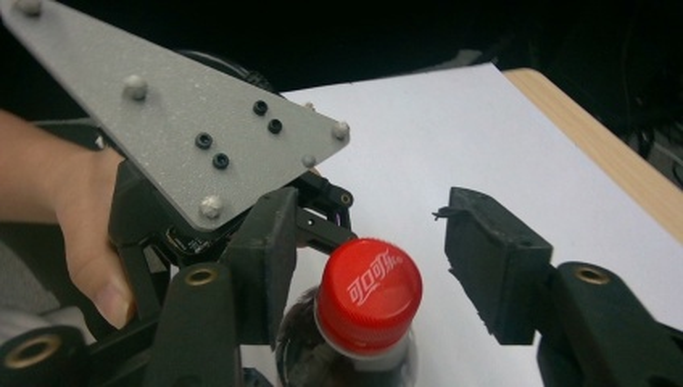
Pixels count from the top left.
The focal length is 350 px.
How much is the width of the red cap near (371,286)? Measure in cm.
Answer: 2.9 cm
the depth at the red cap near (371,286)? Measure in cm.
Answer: 10.6 cm
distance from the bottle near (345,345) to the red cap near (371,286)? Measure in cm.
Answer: 2.1 cm
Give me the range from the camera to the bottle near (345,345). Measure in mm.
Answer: 108 mm
